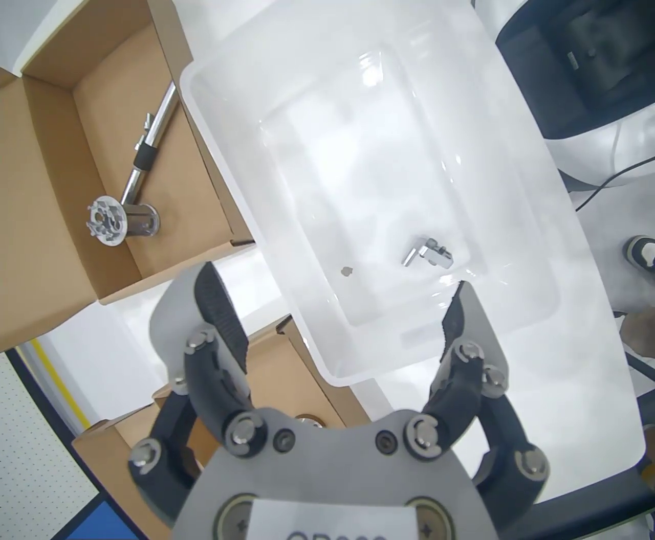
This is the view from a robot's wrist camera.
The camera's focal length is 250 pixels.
<question>need distance the tiny grey fleck near (x=347, y=270) to the small silver metal bracket near (x=428, y=253)
Roughly is fine.</question>
<answer>9 centimeters</answer>
<question>Verify: pixel (x=183, y=245) has smaller depth from the camera than the small silver metal bracket near (x=428, y=253).</question>
<answer>no</answer>
<question>How far is it from pixel (x=158, y=217) over to pixel (x=183, y=245)? Roughly is fine.</question>
<answer>5 centimeters</answer>
<question>What's the camera depth reading for pixel (x=61, y=214)? Roughly is fine.</question>
<answer>28 centimeters</answer>
<question>What's nearer the camera in this picture, pixel (x=252, y=288) or pixel (x=499, y=248)?</question>
<answer>pixel (x=499, y=248)</answer>
<question>Of pixel (x=354, y=93) and pixel (x=158, y=217), which sits deeper in the scene?</question>
<answer>pixel (x=158, y=217)</answer>
<question>If you measured from the camera, how much farther would the tiny grey fleck near (x=347, y=270) be than pixel (x=403, y=423)? Roughly is fine.</question>
<answer>22 centimeters</answer>
